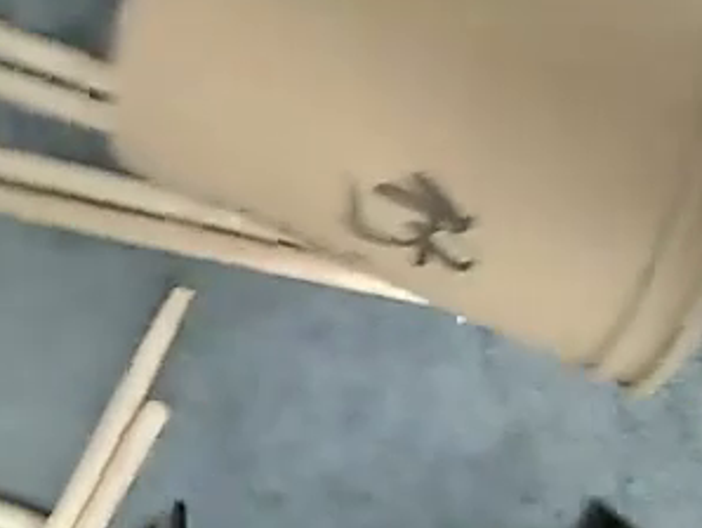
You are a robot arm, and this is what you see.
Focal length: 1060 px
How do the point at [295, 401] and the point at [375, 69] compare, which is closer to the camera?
Depth-wise, of the point at [295, 401] and the point at [375, 69], the nearer is the point at [375, 69].
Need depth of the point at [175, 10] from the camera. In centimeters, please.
The scene depth at the point at [175, 10] is 16.8 centimetres.
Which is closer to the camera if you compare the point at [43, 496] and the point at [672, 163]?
Looking at the point at [43, 496] and the point at [672, 163], the camera sits closer to the point at [672, 163].
